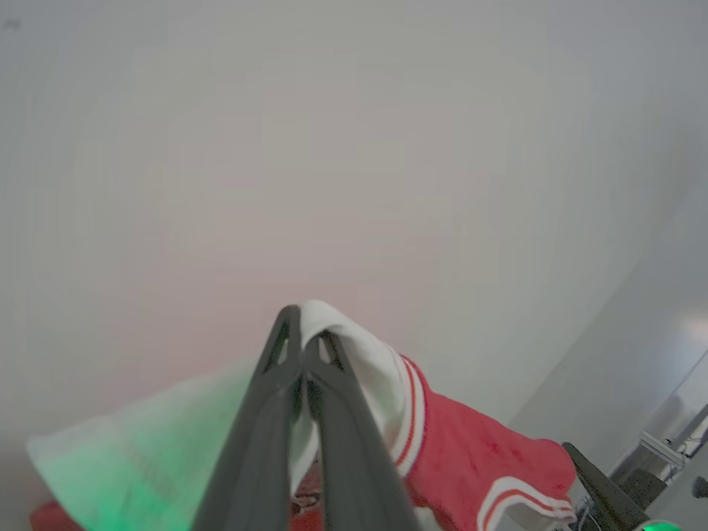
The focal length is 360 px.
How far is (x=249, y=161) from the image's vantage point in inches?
10.09

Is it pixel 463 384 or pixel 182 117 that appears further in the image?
pixel 463 384

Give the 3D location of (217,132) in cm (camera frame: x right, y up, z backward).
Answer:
(-9.2, 9.0, -23.7)

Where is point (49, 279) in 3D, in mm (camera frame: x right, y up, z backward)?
(-209, -9, -222)

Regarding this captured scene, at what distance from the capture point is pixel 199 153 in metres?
0.237

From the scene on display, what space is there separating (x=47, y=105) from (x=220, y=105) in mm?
99

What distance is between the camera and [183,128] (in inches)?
8.89

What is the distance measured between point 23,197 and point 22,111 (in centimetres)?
5.1

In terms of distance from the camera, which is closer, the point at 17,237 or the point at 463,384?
the point at 17,237

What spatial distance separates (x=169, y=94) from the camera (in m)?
0.214

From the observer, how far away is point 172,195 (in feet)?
0.785

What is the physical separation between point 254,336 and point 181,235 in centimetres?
11.7

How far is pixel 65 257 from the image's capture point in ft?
0.730

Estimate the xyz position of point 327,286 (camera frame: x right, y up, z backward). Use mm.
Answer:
(-25, -20, -339)

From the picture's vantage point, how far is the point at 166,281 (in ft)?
0.864

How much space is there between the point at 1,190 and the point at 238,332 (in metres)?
0.196

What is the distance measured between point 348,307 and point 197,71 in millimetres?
237

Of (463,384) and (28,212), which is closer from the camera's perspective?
(28,212)

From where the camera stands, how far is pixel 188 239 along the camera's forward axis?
0.258 m

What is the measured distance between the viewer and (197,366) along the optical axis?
0.309 m

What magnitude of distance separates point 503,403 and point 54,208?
64.7 cm
